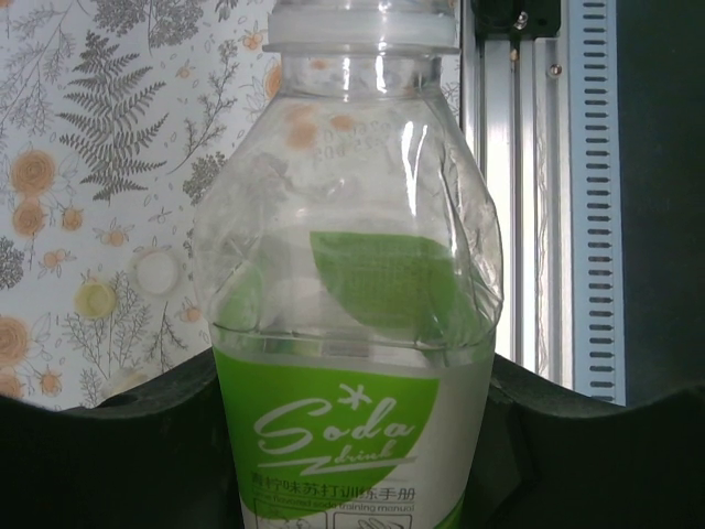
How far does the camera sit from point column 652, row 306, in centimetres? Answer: 34.5 centimetres
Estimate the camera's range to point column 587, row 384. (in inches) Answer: 13.4 inches
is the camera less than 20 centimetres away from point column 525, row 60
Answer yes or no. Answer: No
